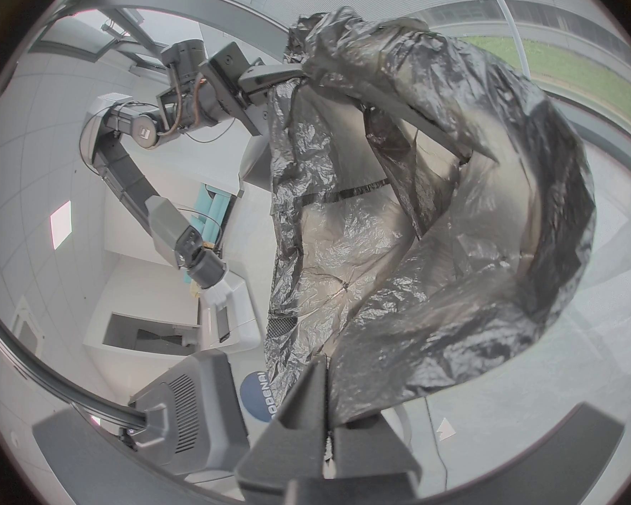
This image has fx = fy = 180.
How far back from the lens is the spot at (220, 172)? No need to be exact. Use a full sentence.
Seen from the camera, the spot at (220, 172) lies at a depth of 3.06 m.
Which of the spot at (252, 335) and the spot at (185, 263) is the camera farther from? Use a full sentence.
In terms of distance to the camera, between the spot at (252, 335) and the spot at (185, 263) the larger belongs to the spot at (185, 263).
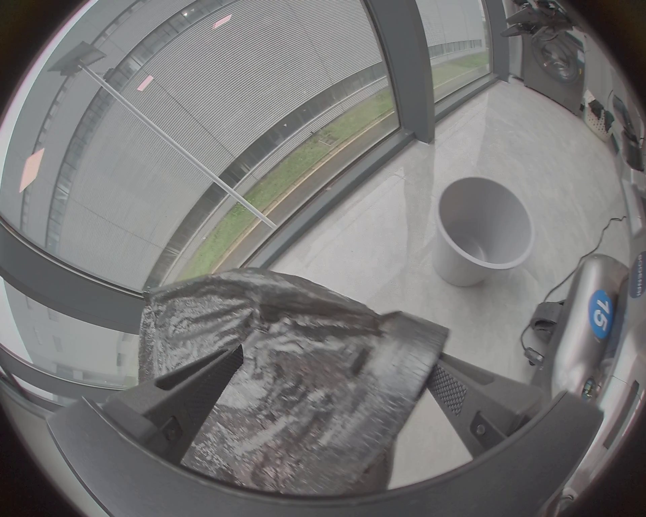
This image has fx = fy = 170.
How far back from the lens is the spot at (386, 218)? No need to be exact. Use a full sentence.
Seen from the camera, the spot at (386, 218) lies at a depth of 0.61 m.
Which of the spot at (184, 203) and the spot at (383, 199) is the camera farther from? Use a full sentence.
In terms of distance to the camera, between the spot at (184, 203) and the spot at (383, 199) the larger belongs to the spot at (383, 199).
